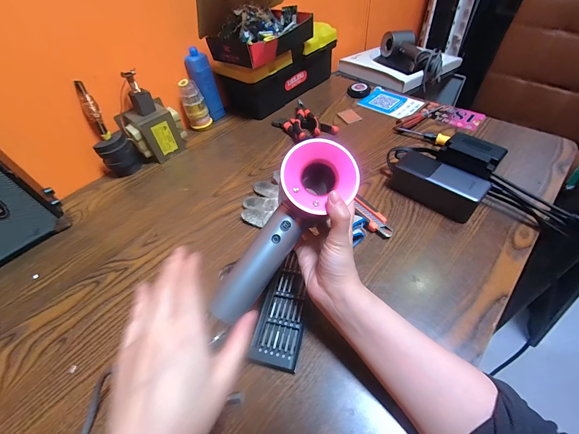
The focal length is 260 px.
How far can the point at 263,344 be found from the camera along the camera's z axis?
1.009ft

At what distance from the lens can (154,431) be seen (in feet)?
0.503

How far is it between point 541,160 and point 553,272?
21.6 cm

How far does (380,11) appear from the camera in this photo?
1.256 meters

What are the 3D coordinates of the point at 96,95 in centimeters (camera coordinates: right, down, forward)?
(-36.5, -23.1, 50.0)

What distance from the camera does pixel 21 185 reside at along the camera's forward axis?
0.402 metres

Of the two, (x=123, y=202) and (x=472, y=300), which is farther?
(x=123, y=202)

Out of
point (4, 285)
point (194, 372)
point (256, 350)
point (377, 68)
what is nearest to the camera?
point (194, 372)

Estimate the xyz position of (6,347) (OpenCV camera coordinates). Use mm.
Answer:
(-379, 176, 353)

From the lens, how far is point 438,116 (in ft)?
1.944

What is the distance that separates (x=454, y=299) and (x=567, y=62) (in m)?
1.057

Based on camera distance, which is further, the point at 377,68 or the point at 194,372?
the point at 377,68

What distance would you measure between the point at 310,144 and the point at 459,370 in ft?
0.821

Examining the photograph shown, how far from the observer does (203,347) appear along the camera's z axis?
0.605 feet

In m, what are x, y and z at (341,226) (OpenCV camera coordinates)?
(0.048, 0.008, 0.245)

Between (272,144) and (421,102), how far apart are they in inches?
14.73

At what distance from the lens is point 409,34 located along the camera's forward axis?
2.904 ft

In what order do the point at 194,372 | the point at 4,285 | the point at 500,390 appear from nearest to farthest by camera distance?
the point at 194,372 → the point at 500,390 → the point at 4,285

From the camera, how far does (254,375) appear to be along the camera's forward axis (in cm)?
30.3

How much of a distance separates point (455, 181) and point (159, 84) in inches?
23.61

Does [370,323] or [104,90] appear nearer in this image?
[370,323]

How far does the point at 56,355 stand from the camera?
1.117 feet

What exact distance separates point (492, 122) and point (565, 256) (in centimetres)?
32.4
